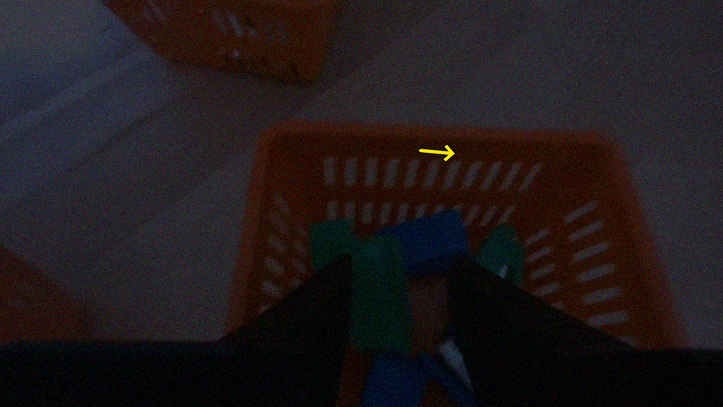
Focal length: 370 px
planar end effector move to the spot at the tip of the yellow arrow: right 1.8 centimeters and up 3.1 centimeters
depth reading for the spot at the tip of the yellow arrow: 11.9 centimeters
